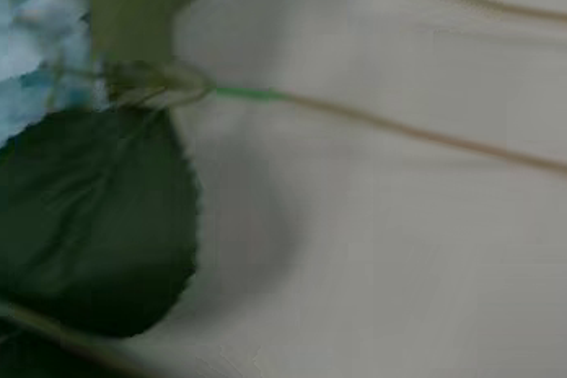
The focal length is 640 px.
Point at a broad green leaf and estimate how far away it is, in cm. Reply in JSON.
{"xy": [109, 222], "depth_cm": 20.4}
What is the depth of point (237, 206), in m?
0.278
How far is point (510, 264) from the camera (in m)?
0.265
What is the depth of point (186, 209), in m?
0.210
